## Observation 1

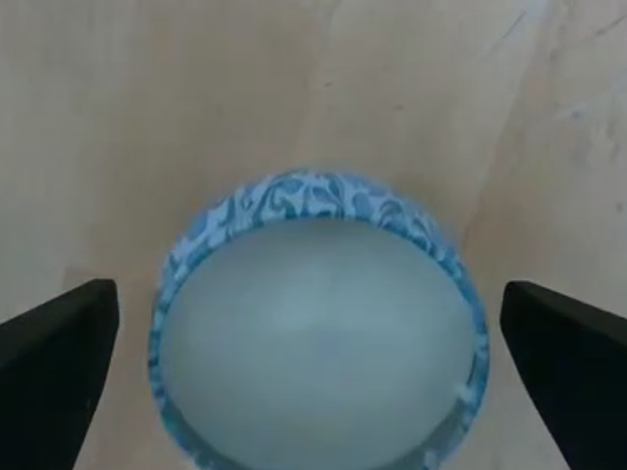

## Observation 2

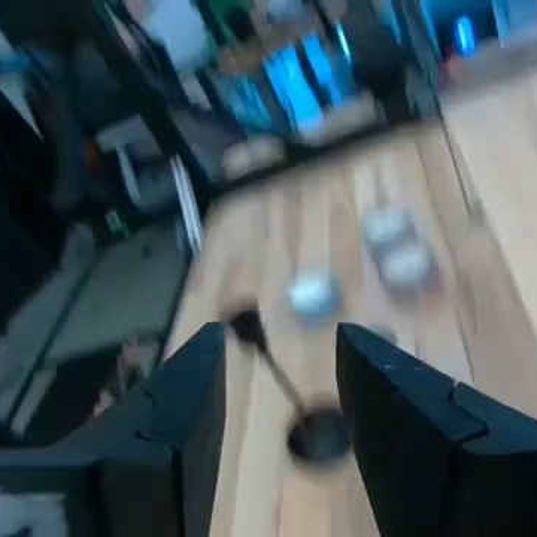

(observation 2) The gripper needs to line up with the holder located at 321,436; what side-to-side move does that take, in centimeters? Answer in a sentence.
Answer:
The arm's lateral step to align the jaws with the holder located at 321,436 is 5.8 cm to the right.
